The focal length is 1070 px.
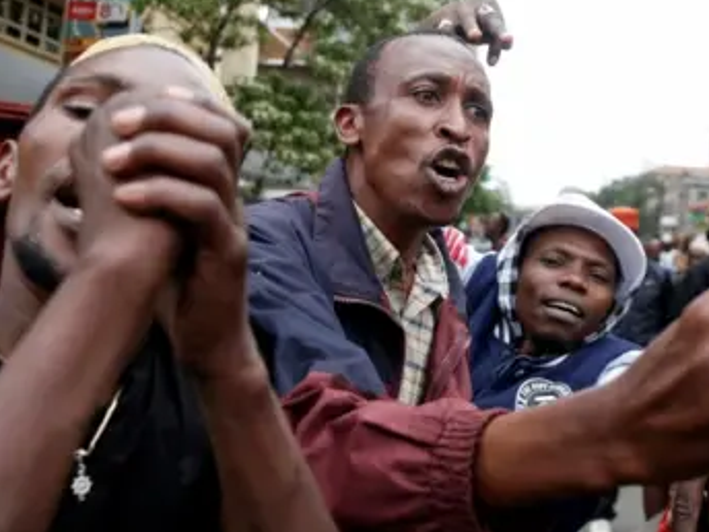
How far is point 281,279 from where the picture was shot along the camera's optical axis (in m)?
1.45

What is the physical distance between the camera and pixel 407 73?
6.78ft

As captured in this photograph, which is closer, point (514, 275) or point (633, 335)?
point (514, 275)

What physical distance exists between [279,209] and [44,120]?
40 cm

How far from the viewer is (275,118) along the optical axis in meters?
17.2

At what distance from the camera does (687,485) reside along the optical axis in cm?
117

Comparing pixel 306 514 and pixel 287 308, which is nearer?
pixel 306 514

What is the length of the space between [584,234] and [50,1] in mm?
19331

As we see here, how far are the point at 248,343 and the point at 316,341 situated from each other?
1.02ft

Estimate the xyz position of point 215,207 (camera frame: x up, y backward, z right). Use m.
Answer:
(0.05, -0.88, -0.11)

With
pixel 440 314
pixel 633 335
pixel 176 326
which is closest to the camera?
pixel 176 326

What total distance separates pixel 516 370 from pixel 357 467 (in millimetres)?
1665

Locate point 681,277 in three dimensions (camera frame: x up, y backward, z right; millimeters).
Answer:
(-74, -7159, 2163)

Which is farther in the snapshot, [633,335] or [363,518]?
[633,335]

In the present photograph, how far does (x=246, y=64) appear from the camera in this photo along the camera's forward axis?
28.3 m

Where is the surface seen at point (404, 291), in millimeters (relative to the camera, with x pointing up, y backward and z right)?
(-45, -1885, 88)

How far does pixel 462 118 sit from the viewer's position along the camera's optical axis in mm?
2028

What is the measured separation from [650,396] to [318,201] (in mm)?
1033

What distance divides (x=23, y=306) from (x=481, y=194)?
1617 inches

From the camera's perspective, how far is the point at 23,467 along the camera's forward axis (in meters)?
0.85

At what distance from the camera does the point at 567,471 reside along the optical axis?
0.87m

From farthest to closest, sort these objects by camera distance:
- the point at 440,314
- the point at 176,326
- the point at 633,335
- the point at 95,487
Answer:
the point at 633,335 → the point at 440,314 → the point at 95,487 → the point at 176,326

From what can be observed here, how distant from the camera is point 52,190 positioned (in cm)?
135
